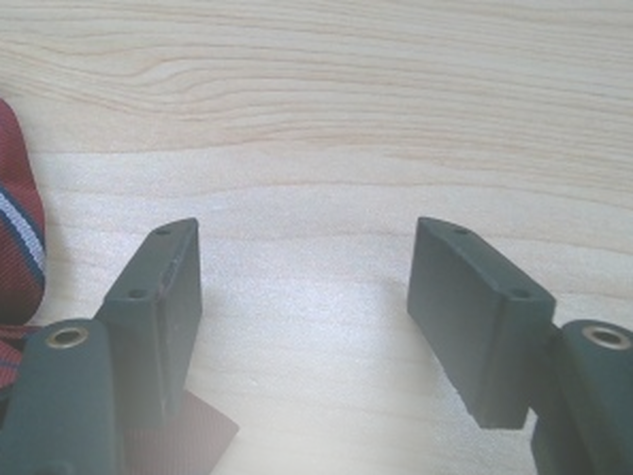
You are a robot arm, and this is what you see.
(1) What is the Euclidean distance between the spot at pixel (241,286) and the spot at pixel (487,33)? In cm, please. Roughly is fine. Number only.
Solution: 13
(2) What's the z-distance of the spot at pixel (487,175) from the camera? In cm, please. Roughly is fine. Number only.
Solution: 14
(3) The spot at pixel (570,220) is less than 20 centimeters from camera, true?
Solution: Yep
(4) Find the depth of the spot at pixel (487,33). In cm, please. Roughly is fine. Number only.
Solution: 17
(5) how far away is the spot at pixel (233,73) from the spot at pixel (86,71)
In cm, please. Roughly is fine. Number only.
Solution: 5
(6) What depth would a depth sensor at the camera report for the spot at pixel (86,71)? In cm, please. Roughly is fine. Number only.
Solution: 14
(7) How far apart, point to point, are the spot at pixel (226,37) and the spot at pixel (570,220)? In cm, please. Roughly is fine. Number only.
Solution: 12
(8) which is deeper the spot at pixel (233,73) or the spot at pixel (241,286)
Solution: spot at pixel (233,73)
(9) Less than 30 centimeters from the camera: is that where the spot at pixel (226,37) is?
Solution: Yep
